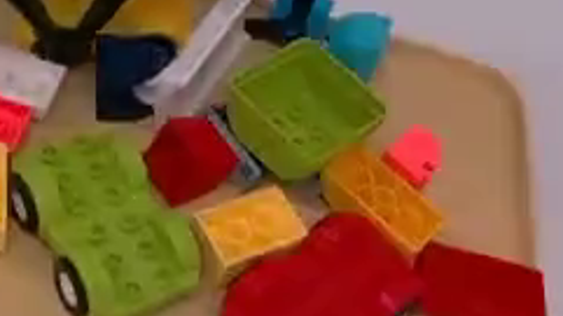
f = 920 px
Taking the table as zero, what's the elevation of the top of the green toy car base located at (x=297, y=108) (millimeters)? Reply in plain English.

Measured up from the table, the highest point of the green toy car base located at (x=297, y=108) is at 49mm.

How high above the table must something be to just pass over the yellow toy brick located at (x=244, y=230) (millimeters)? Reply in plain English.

Measured up from the table, the highest point of the yellow toy brick located at (x=244, y=230) is at 27mm.

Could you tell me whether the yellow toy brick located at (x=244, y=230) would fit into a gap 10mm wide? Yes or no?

No.

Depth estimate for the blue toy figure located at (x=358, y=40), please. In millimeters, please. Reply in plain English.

The blue toy figure located at (x=358, y=40) appears at a camera distance of 537mm.

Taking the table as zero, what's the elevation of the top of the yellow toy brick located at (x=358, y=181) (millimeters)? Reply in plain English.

Measured up from the table, the highest point of the yellow toy brick located at (x=358, y=181) is at 29mm.

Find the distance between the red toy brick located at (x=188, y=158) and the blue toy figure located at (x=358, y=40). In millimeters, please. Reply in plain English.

The red toy brick located at (x=188, y=158) and the blue toy figure located at (x=358, y=40) are 141mm apart.

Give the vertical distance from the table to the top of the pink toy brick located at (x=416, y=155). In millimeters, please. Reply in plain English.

Measured up from the table, the highest point of the pink toy brick located at (x=416, y=155) is at 35mm.

